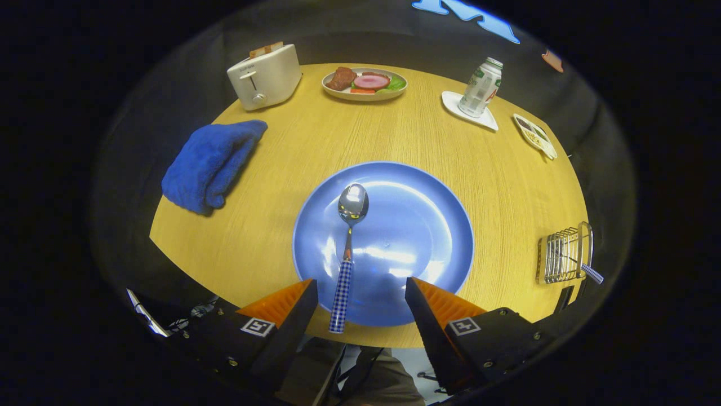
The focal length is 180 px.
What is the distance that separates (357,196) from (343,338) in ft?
0.648

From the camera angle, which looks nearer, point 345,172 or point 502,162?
point 345,172

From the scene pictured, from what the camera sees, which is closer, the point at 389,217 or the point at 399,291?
the point at 399,291

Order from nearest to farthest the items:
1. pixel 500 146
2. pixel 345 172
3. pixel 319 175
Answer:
pixel 345 172 → pixel 319 175 → pixel 500 146

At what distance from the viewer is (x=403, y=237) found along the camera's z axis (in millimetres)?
201

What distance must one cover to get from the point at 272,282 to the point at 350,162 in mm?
213

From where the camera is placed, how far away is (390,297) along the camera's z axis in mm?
171

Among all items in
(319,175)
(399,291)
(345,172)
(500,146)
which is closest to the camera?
(399,291)

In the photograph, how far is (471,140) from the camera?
277 mm

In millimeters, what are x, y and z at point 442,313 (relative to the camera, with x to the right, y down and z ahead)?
(47, 75, 83)

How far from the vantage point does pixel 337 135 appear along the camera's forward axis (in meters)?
0.276

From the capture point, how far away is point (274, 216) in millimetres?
218

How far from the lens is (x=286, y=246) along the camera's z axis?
203 mm

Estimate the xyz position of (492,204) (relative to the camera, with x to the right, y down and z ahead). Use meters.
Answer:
(0.191, -0.001, 0.224)

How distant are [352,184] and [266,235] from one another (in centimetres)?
13.5

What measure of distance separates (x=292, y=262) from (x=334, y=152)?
18.6 centimetres

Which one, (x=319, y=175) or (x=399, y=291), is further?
(x=319, y=175)

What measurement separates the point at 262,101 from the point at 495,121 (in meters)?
0.531

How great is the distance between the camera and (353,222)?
0.657ft

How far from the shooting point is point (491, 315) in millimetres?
61

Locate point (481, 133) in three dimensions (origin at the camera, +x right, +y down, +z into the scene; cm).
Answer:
(24.2, -17.2, 29.0)

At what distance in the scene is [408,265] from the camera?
188 mm

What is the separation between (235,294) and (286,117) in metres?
0.372
